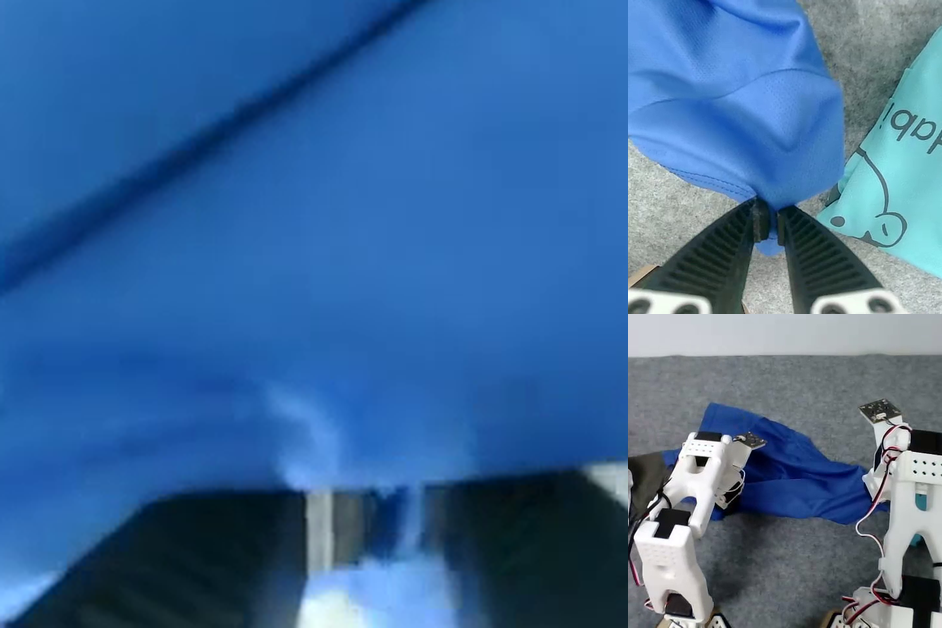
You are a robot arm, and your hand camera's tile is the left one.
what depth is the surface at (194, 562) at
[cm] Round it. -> 10 cm
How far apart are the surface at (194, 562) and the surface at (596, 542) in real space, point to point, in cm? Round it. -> 4 cm
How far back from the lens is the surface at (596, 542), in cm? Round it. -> 10 cm
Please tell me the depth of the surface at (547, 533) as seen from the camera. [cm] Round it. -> 11 cm
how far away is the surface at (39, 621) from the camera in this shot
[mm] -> 96 mm
